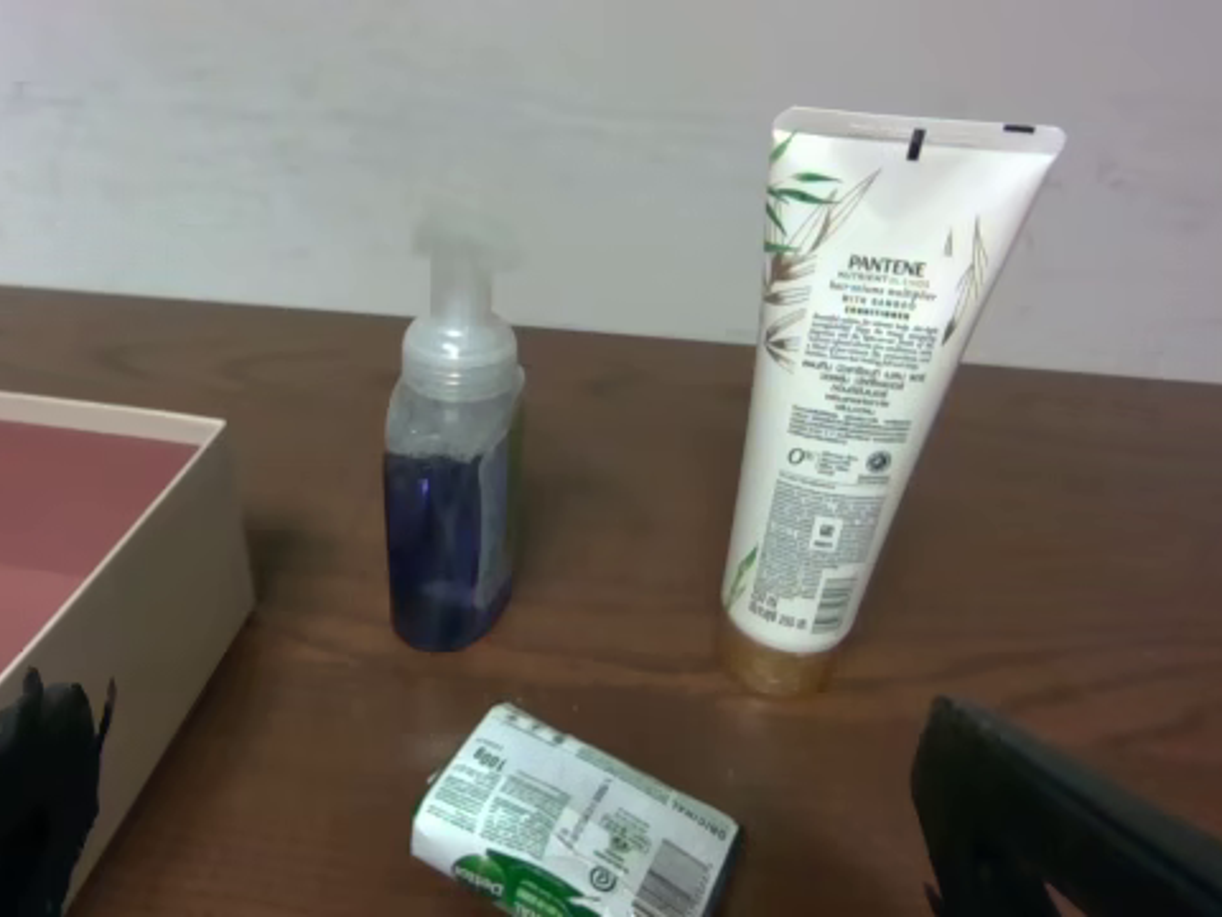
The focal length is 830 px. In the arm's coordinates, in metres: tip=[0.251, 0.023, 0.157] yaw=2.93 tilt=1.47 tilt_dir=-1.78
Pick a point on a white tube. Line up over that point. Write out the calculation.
White tube: pixel (899, 192)
Going straight down, the gripper lands: below the image
Gap right in the image ~ 0.111 m
Gap up in the image ~ 0.176 m
Image right, in the arm's axes = (cos(yaw), sin(yaw)) = (cos(2.93), sin(2.93)) = (-0.978, 0.210)
Image up, in the arm's axes = (-sin(yaw), cos(yaw)) = (-0.210, -0.978)
Move = gap right * image right + gap up * image up = 0.111 * (-0.978, 0.210) + 0.176 * (-0.210, -0.978) = (-0.146, -0.149) m
Target = tip + move = (0.251, 0.023) + (-0.146, -0.149) = (0.105, -0.126) m
Length of the move = sqrt((-0.146)**2 + (-0.149)**2) = 0.209 m
Lined up before moving (within 0.02 m)? 0.209 >= 0.02, so no
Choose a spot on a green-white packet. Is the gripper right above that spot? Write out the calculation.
Green-white packet: pixel (553, 829)
Going straight down, the gripper lands: below the image
Gap right in the image ~ 0.013 m
Gap up in the image ~ 0.086 m
Image right, in the arm's axes = (cos(yaw), sin(yaw)) = (cos(2.93), sin(2.93)) = (-0.978, 0.210)
Image up, in the arm's axes = (-sin(yaw), cos(yaw)) = (-0.210, -0.978)
Move = gap right * image right + gap up * image up = 0.013 * (-0.978, 0.210) + 0.086 * (-0.210, -0.978) = (-0.031, -0.081) m
Target = tip + move = (0.251, 0.023) + (-0.031, -0.081) = (0.220, -0.058) m
Length of the move = sqrt((-0.031)**2 + (-0.081)**2) = 0.087 m
Lined up (within 0.02 m)? 0.087 >= 0.02, so no
